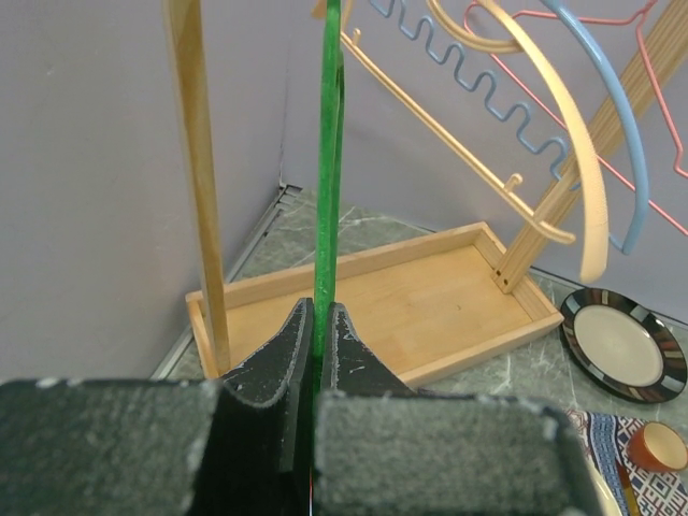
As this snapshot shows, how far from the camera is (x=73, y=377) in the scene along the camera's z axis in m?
0.434

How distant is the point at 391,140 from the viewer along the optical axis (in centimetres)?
75.4

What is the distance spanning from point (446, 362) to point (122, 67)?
52.8 centimetres

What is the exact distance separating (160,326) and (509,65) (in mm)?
619

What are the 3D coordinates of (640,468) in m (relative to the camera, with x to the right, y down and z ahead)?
(0.434, 0.303, 0.607)

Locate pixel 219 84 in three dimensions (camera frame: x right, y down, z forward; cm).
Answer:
(-15.0, -21.6, 51.3)

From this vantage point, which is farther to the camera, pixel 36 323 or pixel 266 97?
pixel 266 97

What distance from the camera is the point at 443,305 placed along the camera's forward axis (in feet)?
2.410

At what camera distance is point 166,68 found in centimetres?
40.4

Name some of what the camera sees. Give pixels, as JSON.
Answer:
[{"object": "green hanger", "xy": [328, 161]}]

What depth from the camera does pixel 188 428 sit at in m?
0.032

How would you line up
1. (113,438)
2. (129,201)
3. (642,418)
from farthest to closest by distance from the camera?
(642,418) > (129,201) > (113,438)

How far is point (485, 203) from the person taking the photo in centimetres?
80.2

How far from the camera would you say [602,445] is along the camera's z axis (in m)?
0.621

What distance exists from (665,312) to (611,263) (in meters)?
0.168

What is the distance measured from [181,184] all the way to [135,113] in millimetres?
125

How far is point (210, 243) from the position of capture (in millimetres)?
360

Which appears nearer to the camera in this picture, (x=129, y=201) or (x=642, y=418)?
(x=129, y=201)
